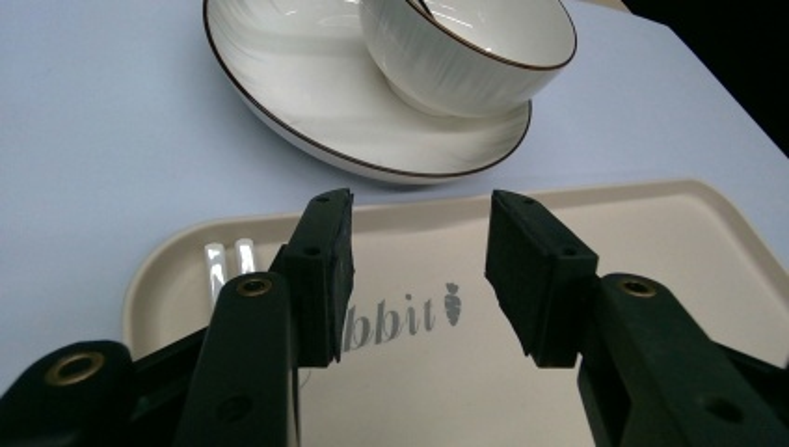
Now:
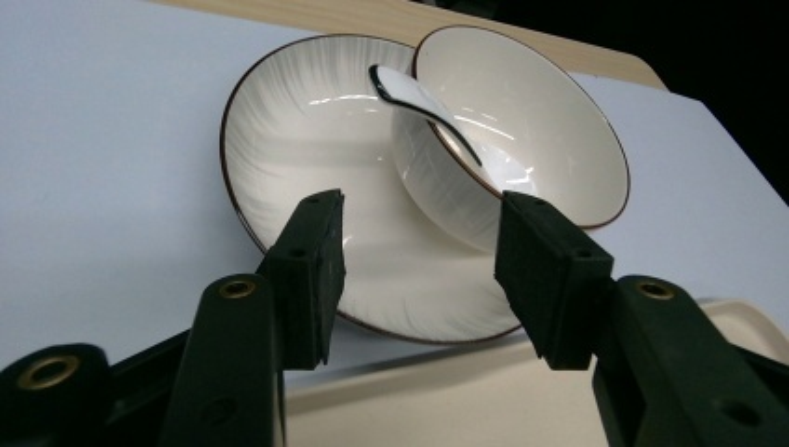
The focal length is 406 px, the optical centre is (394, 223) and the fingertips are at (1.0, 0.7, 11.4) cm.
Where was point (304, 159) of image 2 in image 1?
[283, 48]
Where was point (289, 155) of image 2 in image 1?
[269, 43]
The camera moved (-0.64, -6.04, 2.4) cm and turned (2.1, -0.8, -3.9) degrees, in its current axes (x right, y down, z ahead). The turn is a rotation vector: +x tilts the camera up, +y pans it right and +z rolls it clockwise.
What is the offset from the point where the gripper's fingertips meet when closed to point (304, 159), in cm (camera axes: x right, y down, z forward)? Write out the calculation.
Same point in image 1: (283, 48)
Lens distortion: small
Corrected for the turn = (283, 48) rotated by (-2.1, 0.8, 3.9) degrees = (302, 59)
Parallax in y = 59 - 159 = -100 px
Pixels from centre = 59 - 223 = -164 px
Depth = (focal length * move down - pixels from centre * move ahead) / parallax = (406 * (-6.04) - (-164) * 2.4) / (-100) = (-2452.24 - (-393.6)) / (-100) = -2058.64 / (-100) = 20.6 cm
Right of the camera = (x - centre x) * depth / focal length = (304 - 394) * 20.6 / 406 = -4.6 cm
Down from the camera = (y - centre y) * depth / focal length = (159 - 223) * 20.6 / 406 = -3.2 cm
From the fingertips = (right, down, depth) - fingertips = (-4.6, -3.2, 20.6) - (1.0, 0.7, 11.4) = (-5.6, -3.9, 9.2) cm
Between the fingers? no
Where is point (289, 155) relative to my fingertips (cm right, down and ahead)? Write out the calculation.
Same point in image 1: (269, 43)
Lens distortion: small
Corrected for the turn = (269, 43) rotated by (-2.1, 0.8, 3.9) degrees = (289, 54)
Parallax in y = 54 - 155 = -101 px
Pixels from centre = 54 - 223 = -169 px
Depth = (focal length * move down - pixels from centre * move ahead) / parallax = (406 * (-6.04) - (-169) * 2.4) / (-101) = (-2452.24 - (-405.6)) / (-101) = -2046.64 / (-101) = 20.3 cm
Right of the camera = (x - centre x) * depth / focal length = (289 - 394) * 20.3 / 406 = -5.2 cm
Down from the camera = (y - centre y) * depth / focal length = (155 - 223) * 20.3 / 406 = -3.4 cm
From the fingertips = (right, down, depth) - fingertips = (-5.2, -3.4, 20.3) - (1.0, 0.7, 11.4) = (-6.2, -4.1, 8.9) cm
Between the fingers? no
